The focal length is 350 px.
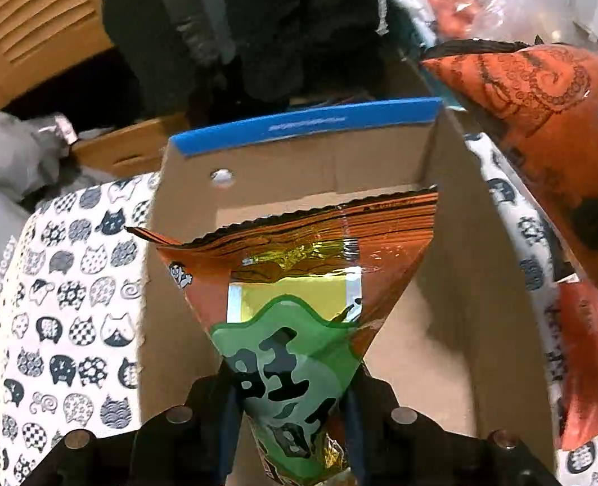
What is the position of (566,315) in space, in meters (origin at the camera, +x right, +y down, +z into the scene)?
(0.238, 0.060, 0.233)

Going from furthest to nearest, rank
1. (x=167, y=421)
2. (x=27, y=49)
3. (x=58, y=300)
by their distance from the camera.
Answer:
(x=27, y=49), (x=58, y=300), (x=167, y=421)

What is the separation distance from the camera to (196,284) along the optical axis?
0.097 meters

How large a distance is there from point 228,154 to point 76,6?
0.488 meters

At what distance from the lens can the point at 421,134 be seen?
273 millimetres

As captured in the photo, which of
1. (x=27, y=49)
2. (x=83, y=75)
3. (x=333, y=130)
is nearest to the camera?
(x=333, y=130)

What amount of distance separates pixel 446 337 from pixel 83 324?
36.7cm

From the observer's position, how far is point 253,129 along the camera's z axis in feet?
0.857

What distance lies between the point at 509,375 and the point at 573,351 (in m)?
0.109

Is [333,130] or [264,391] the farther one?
[333,130]

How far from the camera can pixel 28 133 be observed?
515 millimetres

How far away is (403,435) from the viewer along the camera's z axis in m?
0.069

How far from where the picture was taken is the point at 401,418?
7.4cm

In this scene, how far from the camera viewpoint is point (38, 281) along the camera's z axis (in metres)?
0.338

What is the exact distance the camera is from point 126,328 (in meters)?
0.317

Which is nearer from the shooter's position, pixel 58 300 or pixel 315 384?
pixel 315 384

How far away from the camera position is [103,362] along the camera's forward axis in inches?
11.88

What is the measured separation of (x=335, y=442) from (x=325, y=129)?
0.754 ft

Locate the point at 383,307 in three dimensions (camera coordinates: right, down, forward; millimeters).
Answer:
(23, 17, 89)

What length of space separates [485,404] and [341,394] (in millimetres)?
199

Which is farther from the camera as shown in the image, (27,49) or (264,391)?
(27,49)

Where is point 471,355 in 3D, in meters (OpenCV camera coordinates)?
(0.140, 0.088, 0.242)

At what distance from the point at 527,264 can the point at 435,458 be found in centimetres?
28.0
